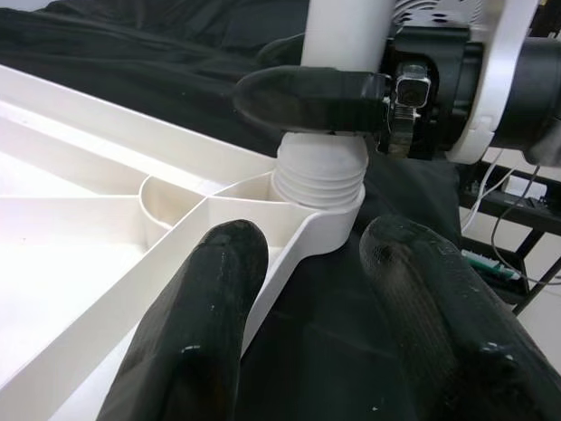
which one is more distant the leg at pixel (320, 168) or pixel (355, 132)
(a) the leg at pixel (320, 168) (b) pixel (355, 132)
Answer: a
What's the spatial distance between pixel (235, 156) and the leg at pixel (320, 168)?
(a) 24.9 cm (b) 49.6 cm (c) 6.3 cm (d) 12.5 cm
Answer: c
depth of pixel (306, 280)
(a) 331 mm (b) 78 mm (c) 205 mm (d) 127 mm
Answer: c
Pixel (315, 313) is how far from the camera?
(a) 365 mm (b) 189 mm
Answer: b
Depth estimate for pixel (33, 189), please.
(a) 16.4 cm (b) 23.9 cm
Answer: b
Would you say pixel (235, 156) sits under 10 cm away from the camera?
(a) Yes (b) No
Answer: b
